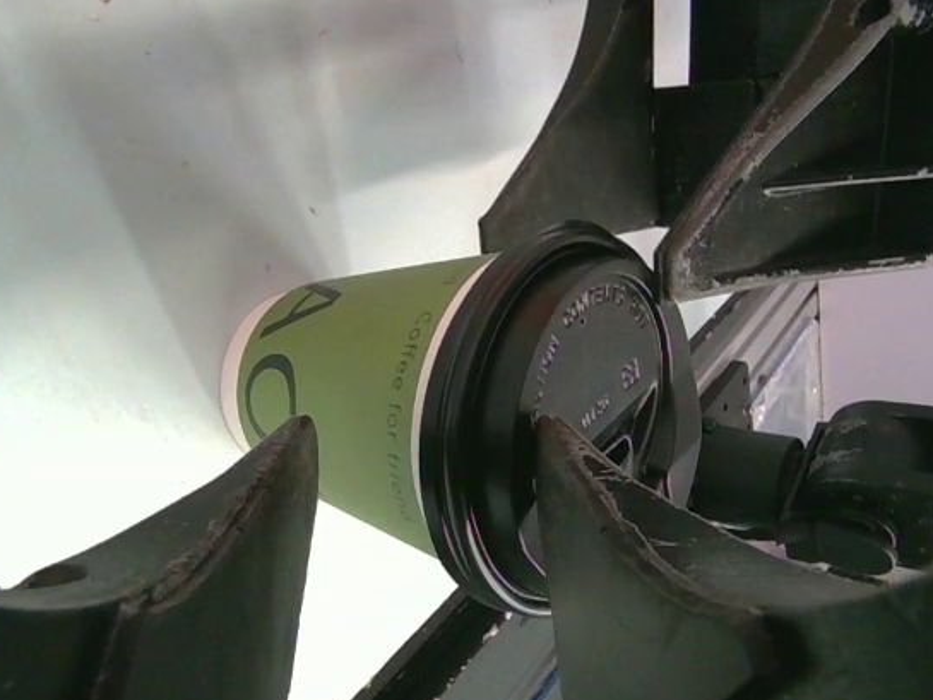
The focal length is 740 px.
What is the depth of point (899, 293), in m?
0.66
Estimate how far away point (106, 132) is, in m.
0.19
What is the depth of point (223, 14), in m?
0.22
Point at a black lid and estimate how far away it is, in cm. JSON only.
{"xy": [557, 338], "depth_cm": 14.5}
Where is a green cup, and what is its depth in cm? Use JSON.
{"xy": [425, 358], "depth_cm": 14.8}
